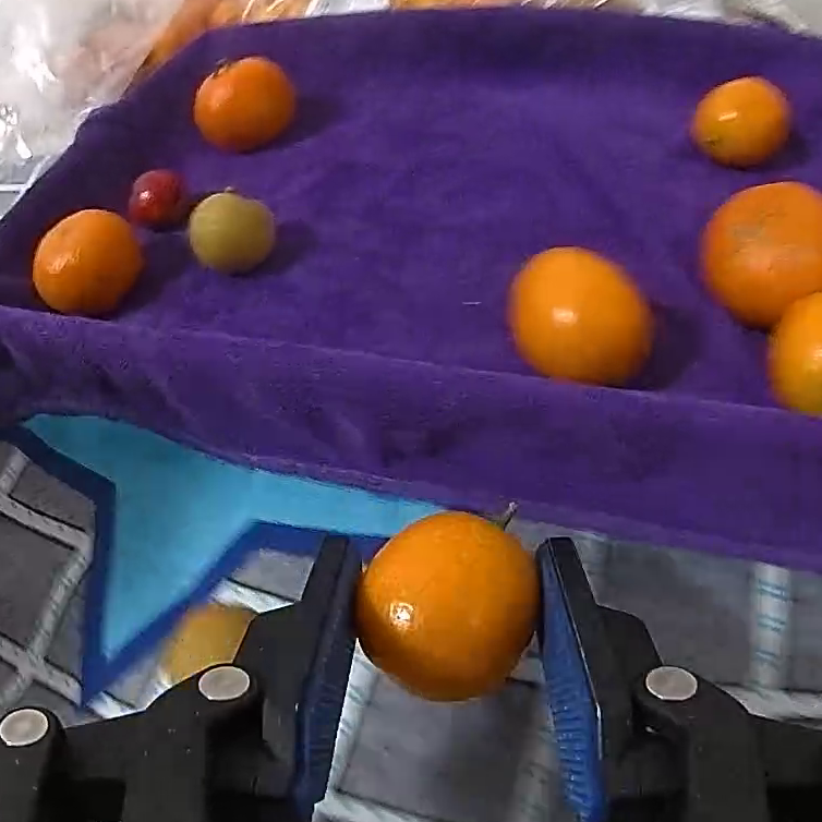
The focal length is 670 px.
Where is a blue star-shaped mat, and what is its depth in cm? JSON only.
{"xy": [173, 516], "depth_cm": 16.4}
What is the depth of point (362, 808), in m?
0.113
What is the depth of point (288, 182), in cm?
24.6
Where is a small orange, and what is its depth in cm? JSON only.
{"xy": [445, 625], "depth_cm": 9.8}
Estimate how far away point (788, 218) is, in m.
0.152
